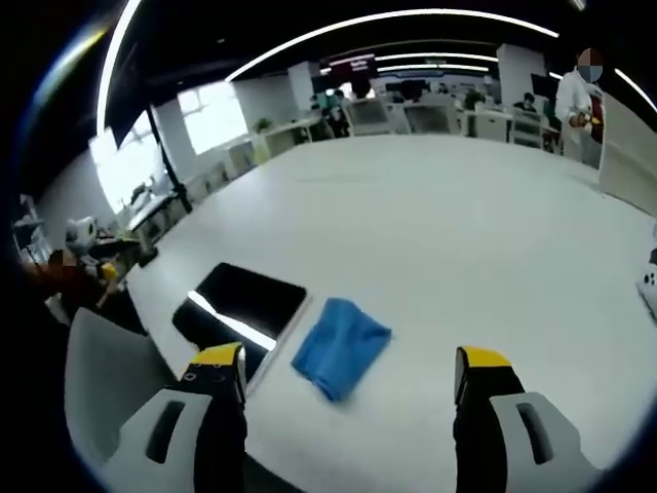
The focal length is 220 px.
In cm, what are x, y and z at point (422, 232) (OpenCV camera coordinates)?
(13.5, -3.0, 33.1)

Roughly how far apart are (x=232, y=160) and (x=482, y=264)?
4595 millimetres

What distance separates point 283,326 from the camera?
9.58 inches

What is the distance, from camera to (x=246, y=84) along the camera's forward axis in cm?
358.8

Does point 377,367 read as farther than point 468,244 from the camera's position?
No

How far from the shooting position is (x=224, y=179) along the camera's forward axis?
3.75m

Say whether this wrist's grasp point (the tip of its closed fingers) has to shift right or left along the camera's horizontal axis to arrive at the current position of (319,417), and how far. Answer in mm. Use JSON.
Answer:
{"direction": "left", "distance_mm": 29}

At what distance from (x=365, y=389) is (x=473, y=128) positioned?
2.90 meters

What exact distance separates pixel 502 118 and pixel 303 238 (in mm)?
2999

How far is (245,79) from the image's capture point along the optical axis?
352.0 centimetres

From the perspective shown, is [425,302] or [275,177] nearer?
[425,302]

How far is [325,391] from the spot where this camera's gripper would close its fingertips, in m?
0.07

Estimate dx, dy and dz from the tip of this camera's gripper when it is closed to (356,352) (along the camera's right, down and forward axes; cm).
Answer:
(0.6, 4.4, 6.6)

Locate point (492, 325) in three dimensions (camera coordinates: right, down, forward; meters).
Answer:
(0.170, 0.082, 0.186)

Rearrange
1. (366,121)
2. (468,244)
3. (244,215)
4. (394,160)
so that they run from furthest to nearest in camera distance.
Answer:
(366,121), (394,160), (244,215), (468,244)

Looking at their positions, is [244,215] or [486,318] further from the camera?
[244,215]

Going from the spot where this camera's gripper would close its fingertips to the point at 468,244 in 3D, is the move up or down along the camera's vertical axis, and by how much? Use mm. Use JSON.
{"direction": "up", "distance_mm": 64}

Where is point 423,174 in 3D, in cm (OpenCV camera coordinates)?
(22.3, -20.2, 51.4)

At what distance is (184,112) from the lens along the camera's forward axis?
8.890 ft

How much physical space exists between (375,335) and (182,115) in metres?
4.72

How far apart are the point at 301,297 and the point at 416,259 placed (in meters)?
0.17

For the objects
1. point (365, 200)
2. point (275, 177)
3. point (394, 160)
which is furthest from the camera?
point (275, 177)

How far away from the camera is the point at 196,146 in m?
3.12

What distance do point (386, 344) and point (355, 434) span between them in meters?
0.10

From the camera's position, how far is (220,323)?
10.35 inches

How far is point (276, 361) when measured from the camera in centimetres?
21.3

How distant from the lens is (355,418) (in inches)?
5.99
